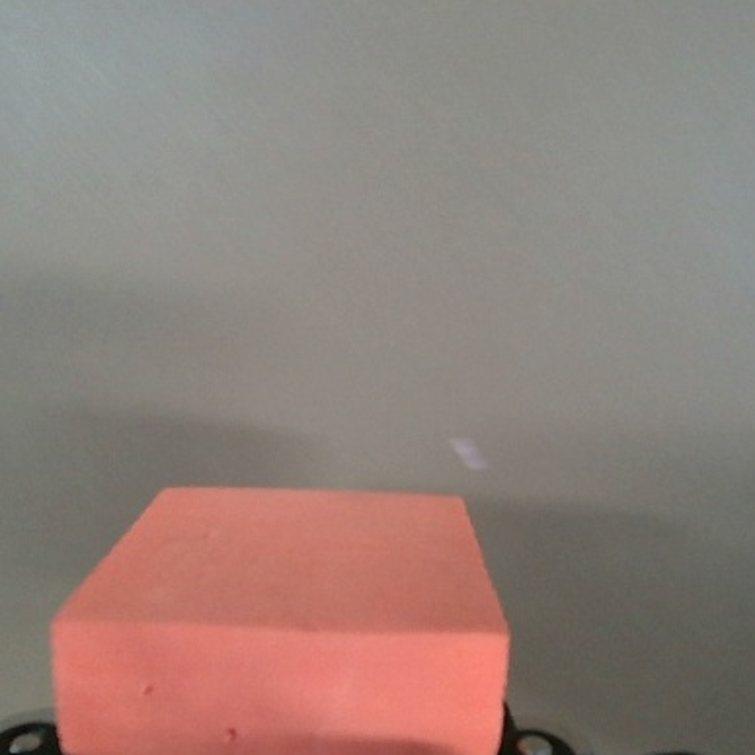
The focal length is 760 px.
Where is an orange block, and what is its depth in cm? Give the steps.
Position in the image: (279, 662)
Endpoints: (55, 677), (504, 677)
Size in the image = 504 - 55 = 449 px
Actual size: about 6.3 cm
Depth = focal length * actual size / size in the image = 760 * 6.3 / 449 = 10.7 cm
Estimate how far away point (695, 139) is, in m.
0.234
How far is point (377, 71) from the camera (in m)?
0.241
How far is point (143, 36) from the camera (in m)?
0.248
